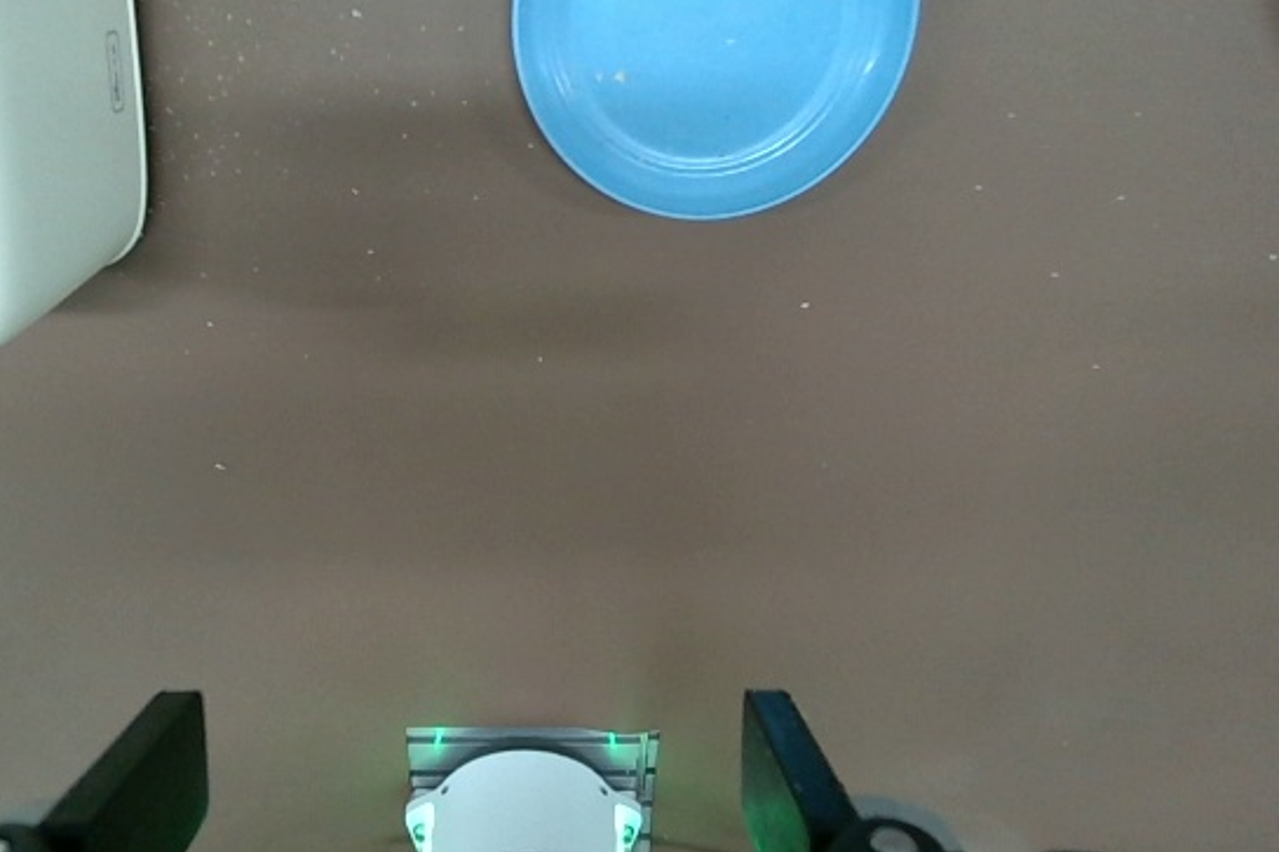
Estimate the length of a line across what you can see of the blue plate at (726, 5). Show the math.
True size ≈ 19.9 cm
Endpoints: (515, 5), (918, 5)
Apparent size = 918 − 515 = 403 px
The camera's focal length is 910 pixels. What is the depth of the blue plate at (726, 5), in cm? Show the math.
Depth = focal length × true size / apparent size = 910 × 19.9 / 403 = 44.9 cm
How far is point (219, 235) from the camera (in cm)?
51.5
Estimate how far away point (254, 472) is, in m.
0.587
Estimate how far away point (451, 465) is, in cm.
58.6
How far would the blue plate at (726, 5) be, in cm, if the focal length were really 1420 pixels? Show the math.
Depth = focal length × true size / apparent size = 1420 × 19.9 / 403 = 70.1 cm
